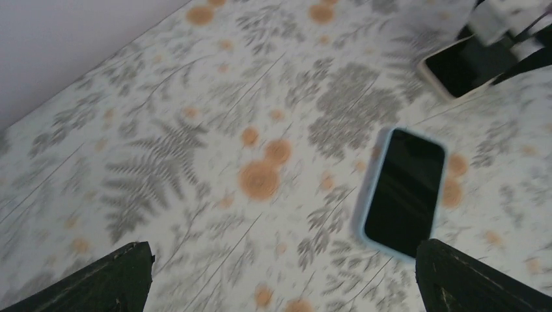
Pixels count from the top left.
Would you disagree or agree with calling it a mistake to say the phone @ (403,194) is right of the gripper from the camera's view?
disagree
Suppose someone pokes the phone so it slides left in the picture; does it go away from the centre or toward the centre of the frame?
toward the centre
